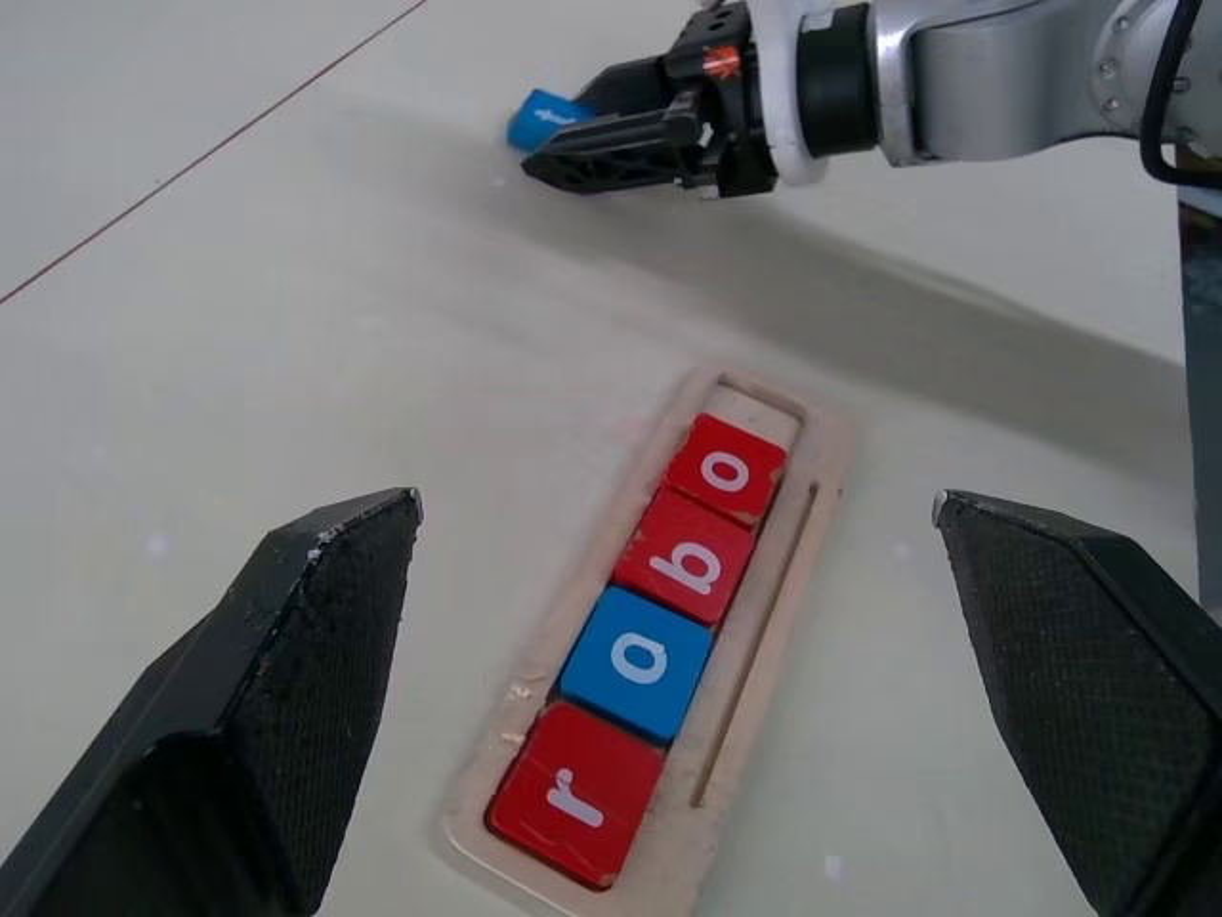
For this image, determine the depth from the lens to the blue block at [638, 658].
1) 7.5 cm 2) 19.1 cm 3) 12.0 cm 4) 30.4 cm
2)
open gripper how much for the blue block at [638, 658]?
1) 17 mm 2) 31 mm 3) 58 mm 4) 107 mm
2)
